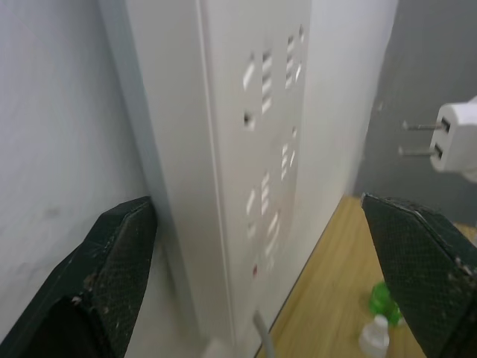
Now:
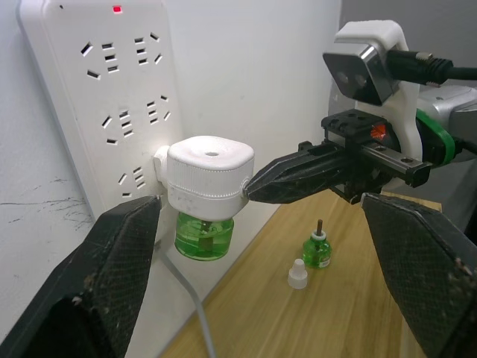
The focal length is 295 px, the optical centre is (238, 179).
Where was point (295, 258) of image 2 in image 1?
[358, 308]
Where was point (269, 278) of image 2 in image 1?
[332, 336]
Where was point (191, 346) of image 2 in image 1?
out of view
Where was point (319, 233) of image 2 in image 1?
hidden
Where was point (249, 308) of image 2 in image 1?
out of view
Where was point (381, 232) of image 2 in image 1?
on the gripper
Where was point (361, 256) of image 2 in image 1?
hidden
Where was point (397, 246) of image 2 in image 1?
on the gripper
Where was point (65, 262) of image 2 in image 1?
on the gripper
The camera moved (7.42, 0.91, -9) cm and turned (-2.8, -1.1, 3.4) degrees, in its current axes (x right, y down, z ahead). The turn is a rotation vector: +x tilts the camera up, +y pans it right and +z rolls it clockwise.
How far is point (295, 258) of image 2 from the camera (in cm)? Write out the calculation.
Same point in image 1: (358, 308)
Lens distortion: small
With the camera's turn undone = (358, 308) rotated by (2.8, 1.1, -3.4) degrees = (369, 285)
Parallax in x = 369 − 295 = 74 px
Pixels from centre = 369 − 238 = 131 px
Depth = (focal length × move right − pixels from centre × move ahead) ÷ parallax = (295 × 7.42 − 131 × (-9)) ÷ 74 = (2188.9 − (-1179)) ÷ 74 = 3367.9 ÷ 74 = 45.5 cm
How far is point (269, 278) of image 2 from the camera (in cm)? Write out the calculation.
Same point in image 1: (332, 336)
Lens distortion: small
With the camera's turn undone = (332, 336) rotated by (2.8, 1.1, -3.4) degrees = (345, 313)
Parallax in x = 345 − 269 = 76 px
Pixels from centre = 345 − 238 = 107 px
Depth = (focal length × move right − pixels from centre × move ahead) ÷ parallax = (295 × 7.42 − 107 × (-9)) ÷ 76 = (2188.9 − (-963)) ÷ 76 = 3151.9 ÷ 76 = 41.5 cm
